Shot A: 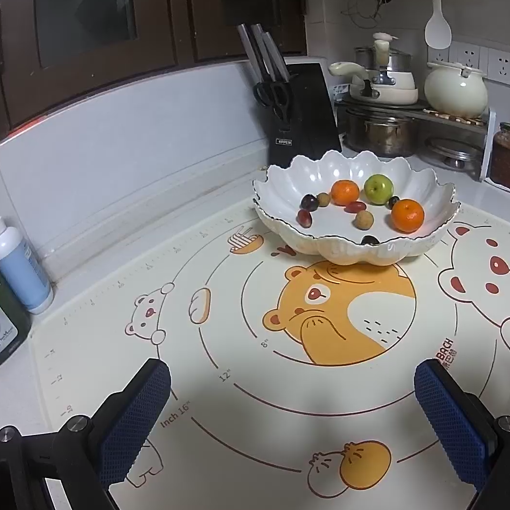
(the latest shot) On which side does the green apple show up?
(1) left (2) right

(2) right

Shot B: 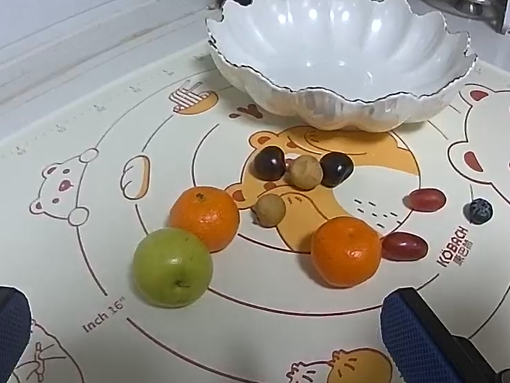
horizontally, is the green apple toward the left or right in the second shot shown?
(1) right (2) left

(2) left

